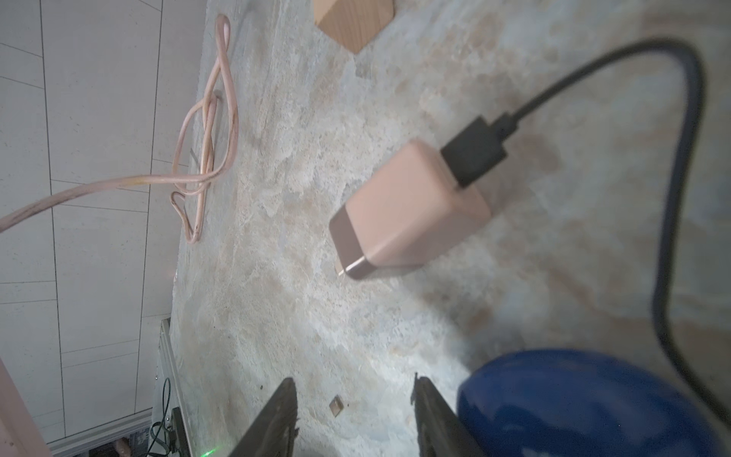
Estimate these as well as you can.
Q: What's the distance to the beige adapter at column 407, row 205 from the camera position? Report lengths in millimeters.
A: approx. 75 millimeters
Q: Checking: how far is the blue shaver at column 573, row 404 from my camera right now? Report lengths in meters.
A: approx. 0.059 meters
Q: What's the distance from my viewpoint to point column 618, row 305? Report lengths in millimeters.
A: approx. 72 millimeters
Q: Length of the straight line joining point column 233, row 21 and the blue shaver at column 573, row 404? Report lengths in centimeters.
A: approx. 38.9 centimeters
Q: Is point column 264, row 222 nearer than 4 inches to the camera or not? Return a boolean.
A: false
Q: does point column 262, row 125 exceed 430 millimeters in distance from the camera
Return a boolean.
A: false
